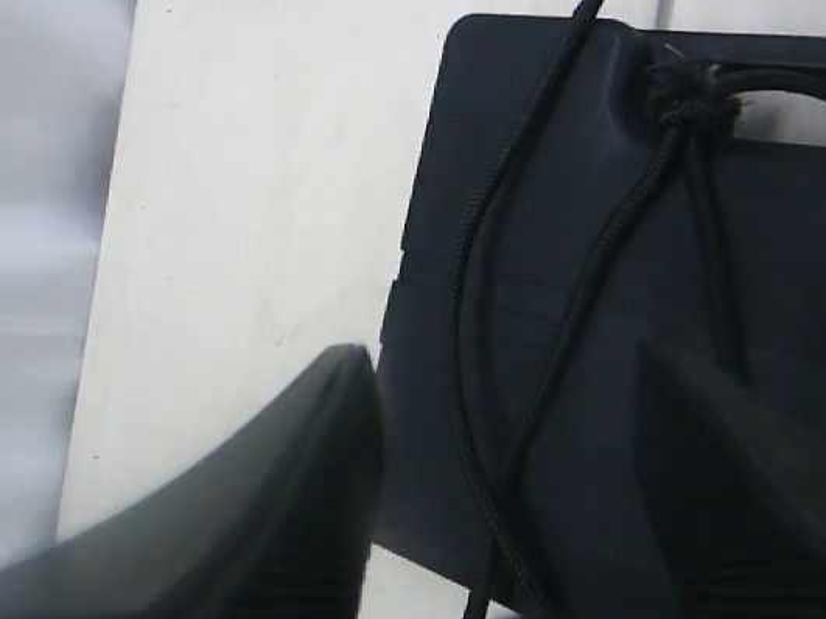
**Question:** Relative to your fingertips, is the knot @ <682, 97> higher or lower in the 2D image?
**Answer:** higher

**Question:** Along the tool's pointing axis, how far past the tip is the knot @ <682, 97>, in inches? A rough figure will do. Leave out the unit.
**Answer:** 6

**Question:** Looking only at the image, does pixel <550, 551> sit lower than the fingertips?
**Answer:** yes

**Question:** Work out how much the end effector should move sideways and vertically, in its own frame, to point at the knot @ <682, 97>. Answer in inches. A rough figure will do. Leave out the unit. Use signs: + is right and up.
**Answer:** +2, +1

